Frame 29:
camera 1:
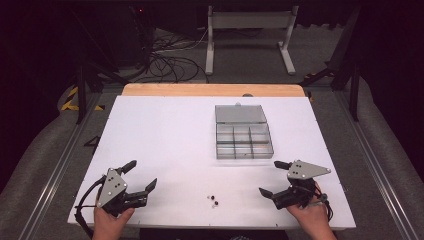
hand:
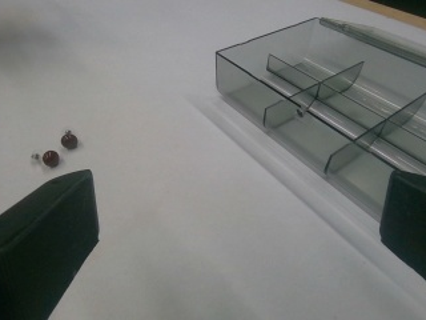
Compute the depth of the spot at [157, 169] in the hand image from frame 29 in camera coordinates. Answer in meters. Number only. 0.203
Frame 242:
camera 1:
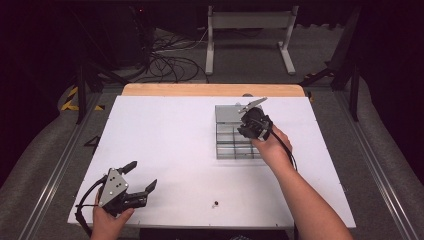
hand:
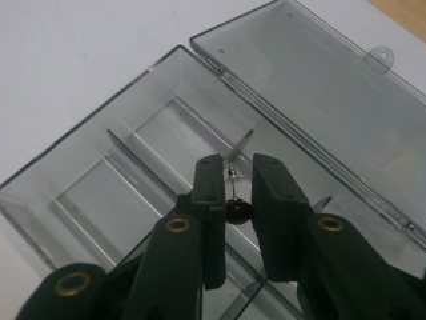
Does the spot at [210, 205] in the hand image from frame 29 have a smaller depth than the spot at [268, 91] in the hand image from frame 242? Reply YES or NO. YES
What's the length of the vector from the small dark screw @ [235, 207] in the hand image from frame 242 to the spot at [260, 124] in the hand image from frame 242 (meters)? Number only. 0.078
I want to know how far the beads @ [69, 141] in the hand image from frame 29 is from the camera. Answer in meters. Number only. 0.213
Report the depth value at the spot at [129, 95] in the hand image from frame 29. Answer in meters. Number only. 0.265
